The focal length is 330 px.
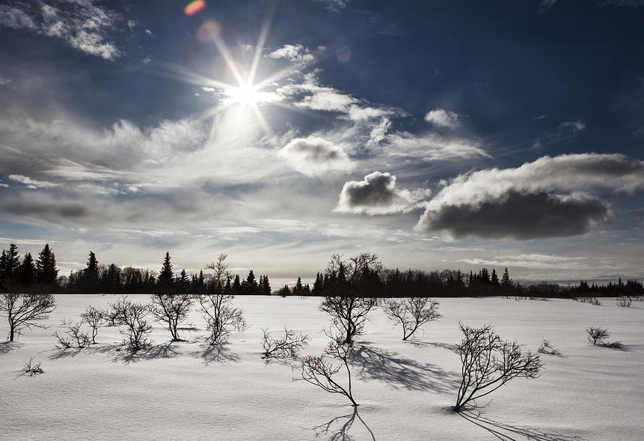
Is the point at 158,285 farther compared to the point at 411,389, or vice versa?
the point at 158,285

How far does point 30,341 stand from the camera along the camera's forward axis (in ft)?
46.1

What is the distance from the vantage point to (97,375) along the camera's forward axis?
9.30 meters

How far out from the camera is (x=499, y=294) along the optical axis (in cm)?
7826

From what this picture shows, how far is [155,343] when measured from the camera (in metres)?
14.5

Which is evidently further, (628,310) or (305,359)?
(628,310)

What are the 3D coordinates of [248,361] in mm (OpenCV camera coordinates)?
(-2595, 4993, 11762)

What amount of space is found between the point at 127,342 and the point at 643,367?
63.6 feet

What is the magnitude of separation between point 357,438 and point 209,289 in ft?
48.2

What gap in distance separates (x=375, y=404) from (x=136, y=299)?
5173 cm

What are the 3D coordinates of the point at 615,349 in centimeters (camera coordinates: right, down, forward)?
(1307, 577, 1491)

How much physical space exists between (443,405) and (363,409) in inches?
76.8

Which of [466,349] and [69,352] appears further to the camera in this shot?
[69,352]

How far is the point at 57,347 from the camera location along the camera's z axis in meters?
12.9

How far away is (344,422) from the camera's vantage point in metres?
6.87

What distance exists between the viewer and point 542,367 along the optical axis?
11.5 m

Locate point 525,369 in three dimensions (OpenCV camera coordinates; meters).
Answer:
(4.77, 3.51, 7.85)

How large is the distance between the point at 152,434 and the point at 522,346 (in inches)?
626

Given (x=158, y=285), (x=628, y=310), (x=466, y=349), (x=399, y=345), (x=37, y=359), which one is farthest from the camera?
(x=158, y=285)

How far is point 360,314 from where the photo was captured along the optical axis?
14.9m

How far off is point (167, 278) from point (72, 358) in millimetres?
63810

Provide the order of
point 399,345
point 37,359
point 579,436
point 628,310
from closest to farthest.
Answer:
point 579,436 → point 37,359 → point 399,345 → point 628,310

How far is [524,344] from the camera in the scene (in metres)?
15.7
